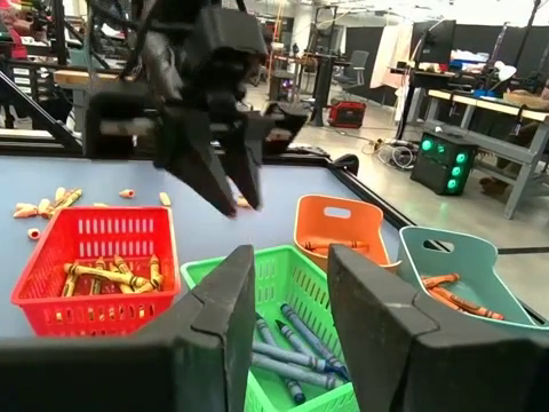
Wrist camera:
(1) distance from pixel (413, 191) to pixel (479, 181)? Use cm. Roughly is fine.
Solution: Around 91 centimeters, point to point.
(2) Depth reading at pixel (388, 292)? Use cm. Roughly is fine.
Solution: Approximately 8 centimeters.
(3) How far off is pixel (463, 192) from whoever took this picture? Use cm. Roughly is fine.
Solution: Somewhere near 390 centimeters.
